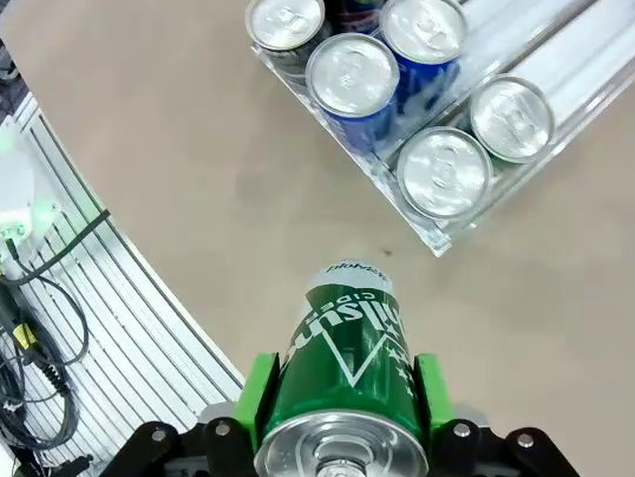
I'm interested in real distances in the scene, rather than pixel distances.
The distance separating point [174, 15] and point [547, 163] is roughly 16.0 inches.
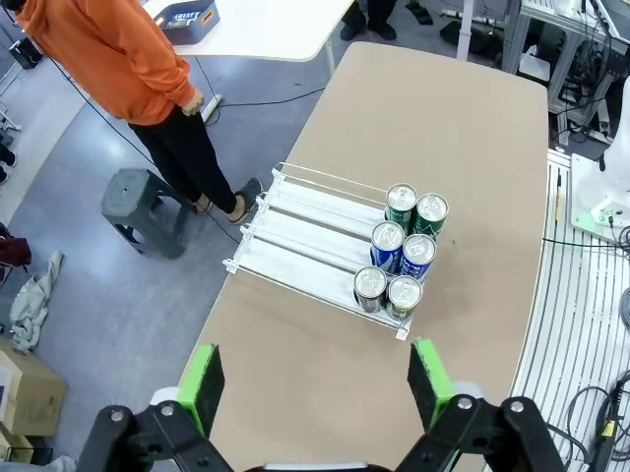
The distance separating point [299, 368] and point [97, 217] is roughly 79.1 inches.
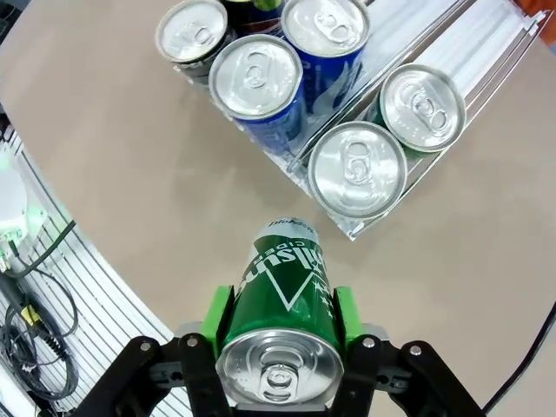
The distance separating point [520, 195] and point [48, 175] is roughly 23.2 inches.
